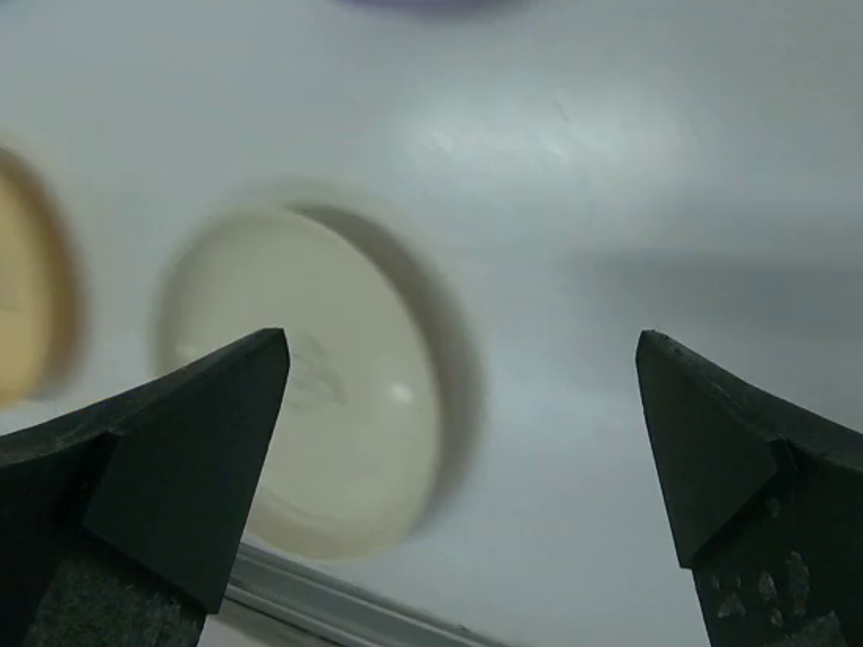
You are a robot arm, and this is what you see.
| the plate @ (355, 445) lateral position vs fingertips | left 7 centimeters |
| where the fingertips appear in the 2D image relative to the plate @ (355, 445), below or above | above |
